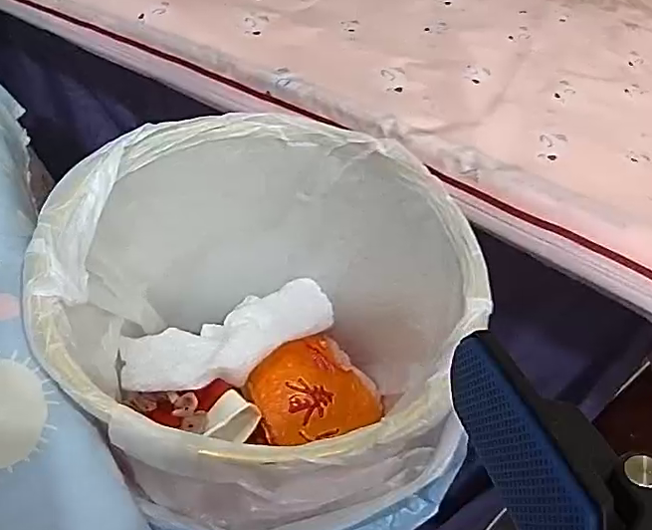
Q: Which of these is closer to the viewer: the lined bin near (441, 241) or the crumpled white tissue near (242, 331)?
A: the lined bin
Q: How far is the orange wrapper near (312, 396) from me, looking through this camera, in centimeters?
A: about 44.0 cm
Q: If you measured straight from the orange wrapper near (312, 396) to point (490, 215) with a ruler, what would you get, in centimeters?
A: about 17.7 cm
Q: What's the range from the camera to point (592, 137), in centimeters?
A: about 41.8 cm
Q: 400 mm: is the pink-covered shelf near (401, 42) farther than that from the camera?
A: yes
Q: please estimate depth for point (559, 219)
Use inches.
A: about 14.0 in
